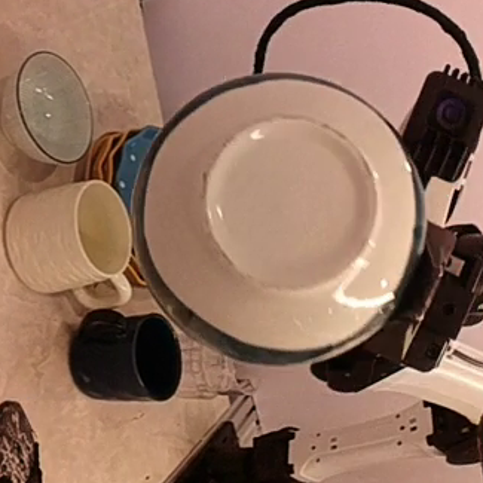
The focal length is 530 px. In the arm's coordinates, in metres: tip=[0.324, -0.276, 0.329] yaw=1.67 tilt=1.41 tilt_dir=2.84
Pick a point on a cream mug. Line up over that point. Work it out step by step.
Cream mug: pixel (66, 231)
Spot straight below the gripper: left of the image
Offset right in the image: about 0.177 m
Offset up in the image: about 0.214 m
Image right, in the arm's axes = (cos(yaw), sin(yaw)) = (cos(1.67), sin(1.67)) = (-0.099, 0.995)
Image up, in the arm's axes = (-sin(yaw), cos(yaw)) = (-0.995, -0.099)
Move = offset right * image right + offset up * image up = 0.177 * (-0.099, 0.995) + 0.214 * (-0.995, -0.099) = (-0.230, 0.155) m
New position = tip + move = (0.324, -0.276) + (-0.230, 0.155) = (0.094, -0.121) m
Distance to move = sqrt((-0.230)^2 + 0.155^2) = 0.277 m
Lined up to begin with (within 0.02 m)? 0.277 >= 0.02, so no
